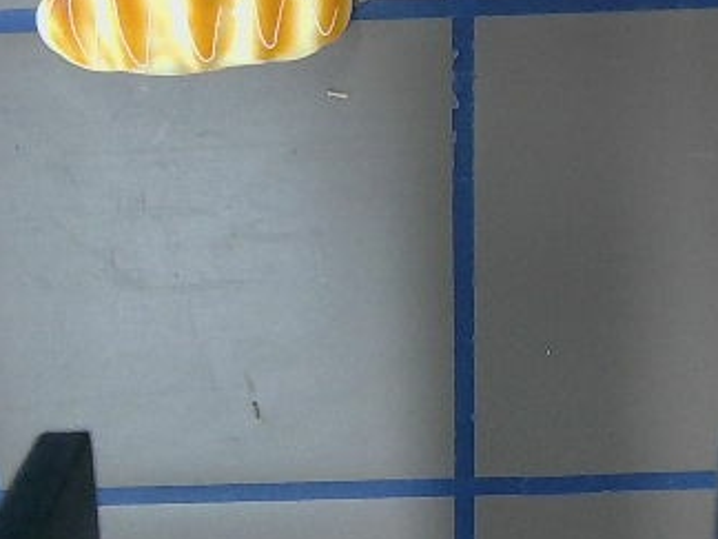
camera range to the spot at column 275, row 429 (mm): 522
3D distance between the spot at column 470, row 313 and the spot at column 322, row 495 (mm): 121
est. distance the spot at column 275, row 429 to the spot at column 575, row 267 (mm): 167
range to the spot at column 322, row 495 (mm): 534
